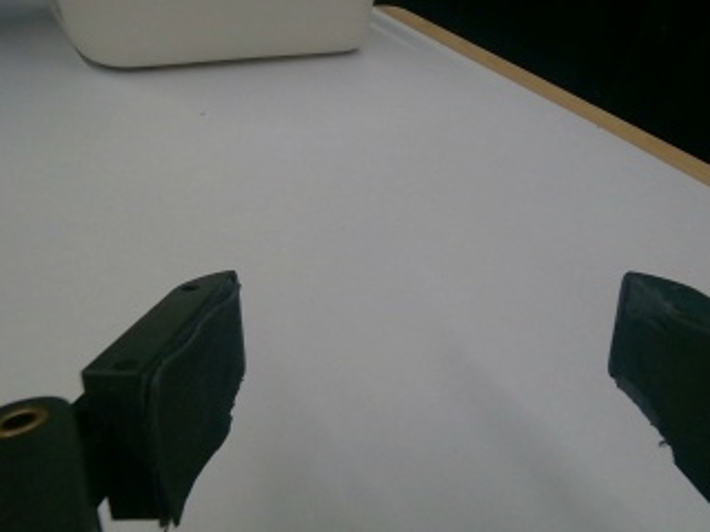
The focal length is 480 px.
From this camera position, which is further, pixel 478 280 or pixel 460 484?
pixel 478 280

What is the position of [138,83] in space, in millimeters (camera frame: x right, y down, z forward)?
(-151, -128, 346)

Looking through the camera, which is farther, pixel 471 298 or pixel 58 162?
pixel 58 162

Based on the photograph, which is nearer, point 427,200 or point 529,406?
point 529,406

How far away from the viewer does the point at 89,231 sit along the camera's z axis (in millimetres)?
228

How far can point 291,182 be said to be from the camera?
0.914 ft

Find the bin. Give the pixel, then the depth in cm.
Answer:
(216, 29), 36.4 cm

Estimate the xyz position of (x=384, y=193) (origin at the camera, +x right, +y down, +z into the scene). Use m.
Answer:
(0.018, -0.042, 0.282)

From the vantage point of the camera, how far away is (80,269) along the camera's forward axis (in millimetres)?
210

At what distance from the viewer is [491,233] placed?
266 millimetres

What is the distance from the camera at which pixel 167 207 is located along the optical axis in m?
0.248

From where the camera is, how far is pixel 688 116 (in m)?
1.341

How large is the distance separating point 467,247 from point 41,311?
0.192 meters

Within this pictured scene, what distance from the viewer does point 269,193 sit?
0.877ft

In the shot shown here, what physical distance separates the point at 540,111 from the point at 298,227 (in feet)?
0.899

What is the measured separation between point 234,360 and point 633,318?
75mm

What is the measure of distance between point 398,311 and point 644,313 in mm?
134

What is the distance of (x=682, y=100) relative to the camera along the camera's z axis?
132.5 cm
